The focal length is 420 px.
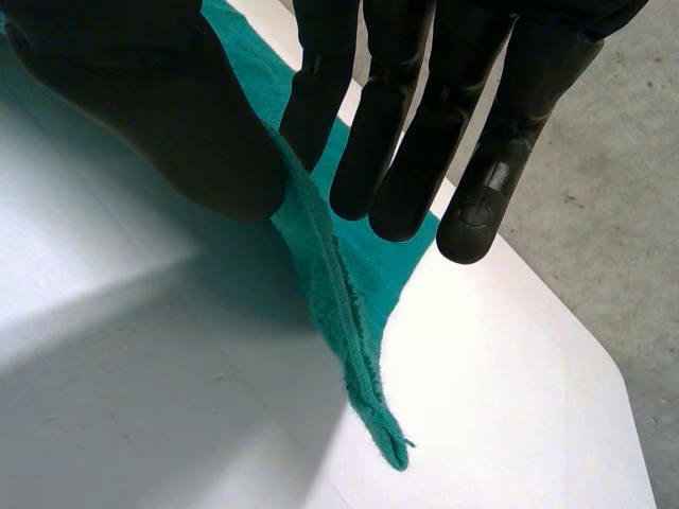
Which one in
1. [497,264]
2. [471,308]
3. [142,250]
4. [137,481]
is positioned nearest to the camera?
[137,481]

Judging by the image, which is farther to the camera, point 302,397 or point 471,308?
point 471,308

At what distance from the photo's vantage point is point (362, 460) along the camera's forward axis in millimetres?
204

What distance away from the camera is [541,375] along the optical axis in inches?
15.92

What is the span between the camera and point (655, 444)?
24.84 inches

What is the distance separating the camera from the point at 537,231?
2.053ft

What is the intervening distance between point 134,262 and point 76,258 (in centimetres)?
2.3

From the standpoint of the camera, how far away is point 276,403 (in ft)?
0.632

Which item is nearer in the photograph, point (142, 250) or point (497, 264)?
point (142, 250)

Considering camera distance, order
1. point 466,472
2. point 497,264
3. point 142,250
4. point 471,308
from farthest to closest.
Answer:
point 497,264
point 471,308
point 466,472
point 142,250

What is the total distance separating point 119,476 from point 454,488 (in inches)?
7.05

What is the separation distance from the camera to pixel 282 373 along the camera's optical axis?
20.6cm

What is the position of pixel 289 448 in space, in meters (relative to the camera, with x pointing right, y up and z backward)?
(-0.020, -0.087, -0.183)

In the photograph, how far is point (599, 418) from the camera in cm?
43.5

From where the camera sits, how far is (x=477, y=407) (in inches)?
11.70

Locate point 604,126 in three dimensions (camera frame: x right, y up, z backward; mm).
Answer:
(357, 166, -551)

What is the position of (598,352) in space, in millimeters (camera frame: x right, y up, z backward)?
(374, -144, -589)

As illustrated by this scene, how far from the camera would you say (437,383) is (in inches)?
11.15

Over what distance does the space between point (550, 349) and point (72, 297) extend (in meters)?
0.466

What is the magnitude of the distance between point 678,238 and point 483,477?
0.493m

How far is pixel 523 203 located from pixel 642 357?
0.285 metres

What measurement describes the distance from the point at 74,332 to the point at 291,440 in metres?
0.100

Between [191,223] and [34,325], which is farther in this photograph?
[191,223]
